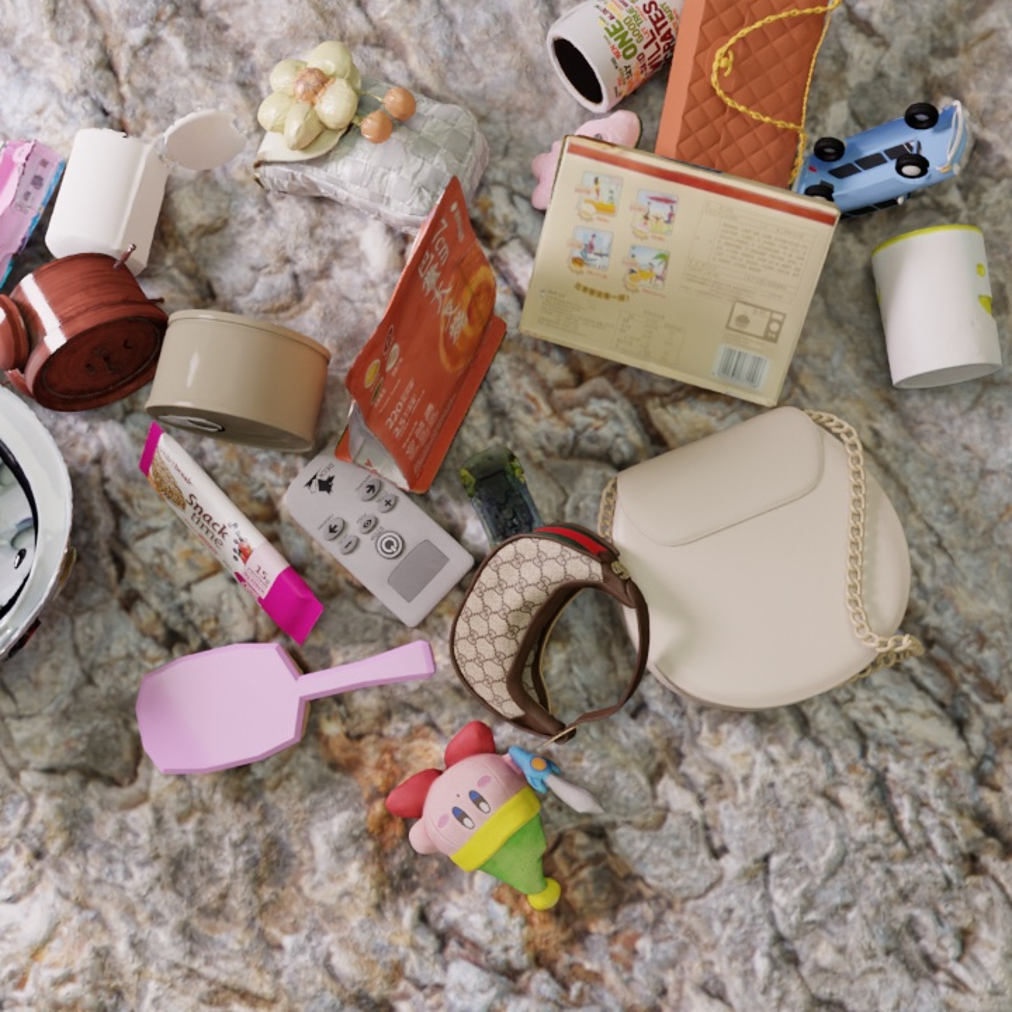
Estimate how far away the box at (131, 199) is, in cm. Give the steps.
Edge pixels: (51, 253), (233, 117)
Real span ≈ 18.0 cm
Apparent span = √((233 − 51)² + (253 − 117)²) = 227 px
Focal length ≈ 1290 px
Distance = focal length × real span ÷ apparent span = 1290 × 18.0 ÷ 227 = 102.3 cm
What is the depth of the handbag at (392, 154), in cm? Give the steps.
Edge pixels: (258, 104), (481, 178)
Real span ≈ 18.1 cm
Apparent span = √((481 − 258)² + (178 − 104)²) = 235 px
Distance = focal length × real span ÷ apparent span = 1290 × 18.1 ÷ 235 = 99.4 cm
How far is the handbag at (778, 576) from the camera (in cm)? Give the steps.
Edge pixels: (648, 650), (910, 555)
Real span ≈ 20.6 cm
Apparent span = √((910 − 648)² + (650 − 555)²) = 279 px
Distance = focal length × real span ÷ apparent span = 1290 × 20.6 ÷ 279 = 95.2 cm
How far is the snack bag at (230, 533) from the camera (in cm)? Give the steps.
Edge pixels: (146, 442), (314, 627)
Real span ≈ 19.3 cm
Apparent span = √((314 − 146)² + (627 − 442)²) = 250 px
Distance = focal length × real span ÷ apparent span = 1290 × 19.3 ÷ 250 = 99.6 cm
